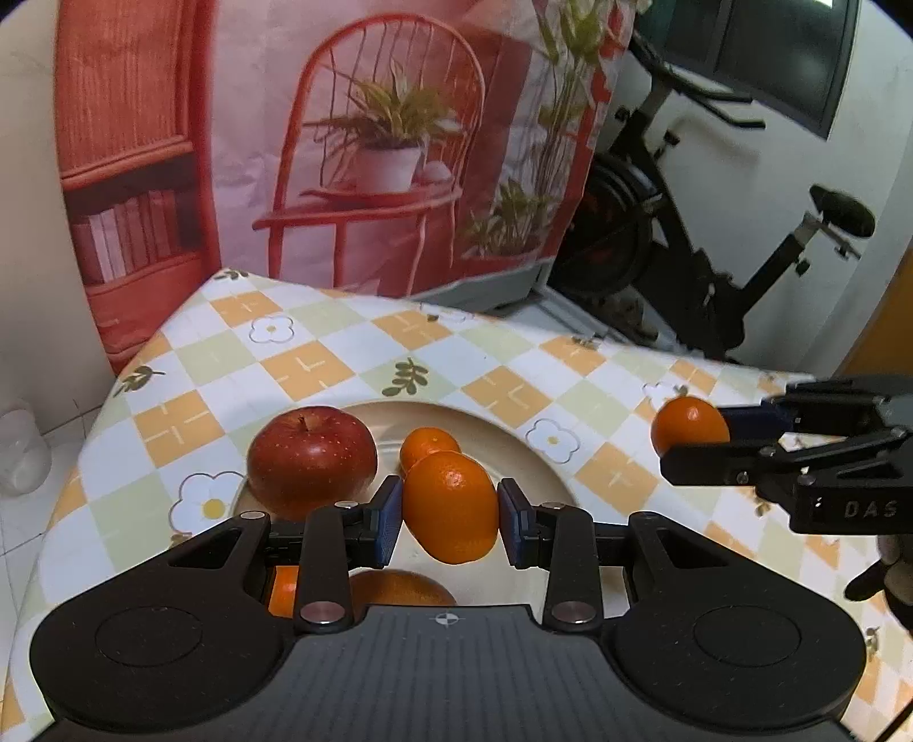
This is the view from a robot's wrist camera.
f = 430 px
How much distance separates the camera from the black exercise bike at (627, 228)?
Around 46.1 inches
